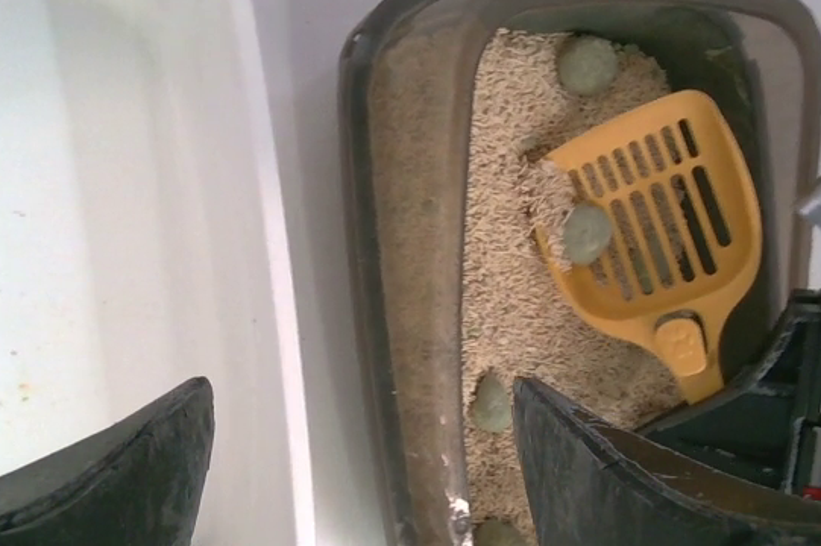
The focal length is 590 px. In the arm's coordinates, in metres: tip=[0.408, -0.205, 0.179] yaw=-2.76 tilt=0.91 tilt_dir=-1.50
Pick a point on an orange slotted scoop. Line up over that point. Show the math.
Orange slotted scoop: at (663, 167)
Going straight down, the gripper lands at: (285, 363)
Error right in the image ≈ 0.203 m
Error up in the image ≈ 0.092 m
Image right, in the arm's axes = (cos(yaw), sin(yaw)) = (cos(-2.76), sin(-2.76)) = (-0.928, -0.372)
Image up, in the arm's axes = (-sin(yaw), cos(yaw)) = (0.372, -0.928)
Move = error right × image right + error up × image up = 0.203 × (-0.928, -0.372) + 0.092 × (0.372, -0.928) = (-0.154, -0.161) m
Target = tip + move = (0.408, -0.205) + (-0.154, -0.161) = (0.254, -0.366) m
Distance to move = √((-0.154)² + (-0.161)²) = 0.223 m
Lined up to begin with (within 0.02 m)? 0.223 ≥ 0.02, so no
